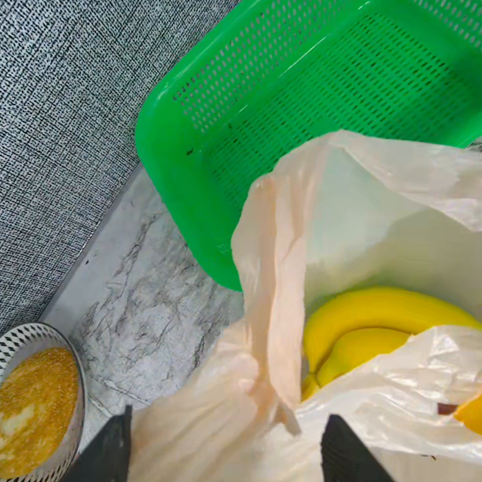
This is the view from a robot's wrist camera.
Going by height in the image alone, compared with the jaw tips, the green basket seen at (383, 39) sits higher.
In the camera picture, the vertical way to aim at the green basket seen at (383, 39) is up.
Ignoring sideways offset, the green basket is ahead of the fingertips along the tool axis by 39 cm.
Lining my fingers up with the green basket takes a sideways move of 20 cm right.
